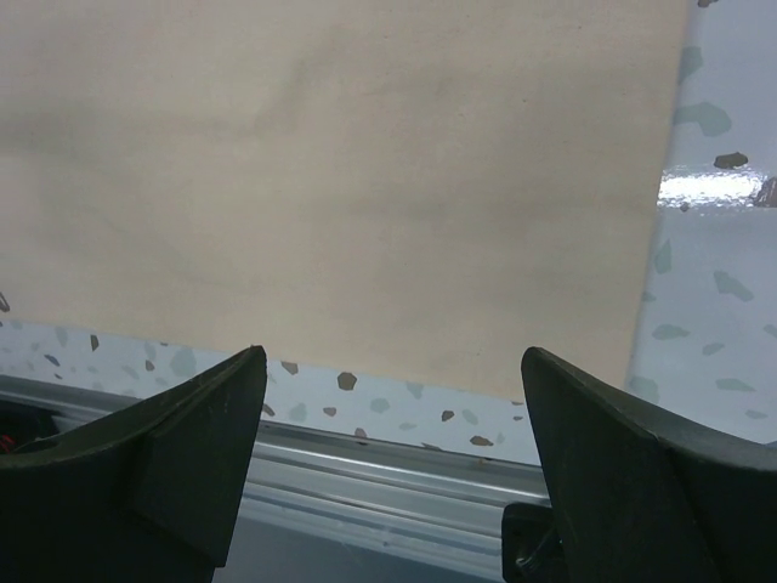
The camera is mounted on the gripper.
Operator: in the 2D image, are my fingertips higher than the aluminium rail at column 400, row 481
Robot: Yes.
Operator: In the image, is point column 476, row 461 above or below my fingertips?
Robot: Below.
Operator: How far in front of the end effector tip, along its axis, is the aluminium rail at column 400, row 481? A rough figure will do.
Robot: 0.03 meters.
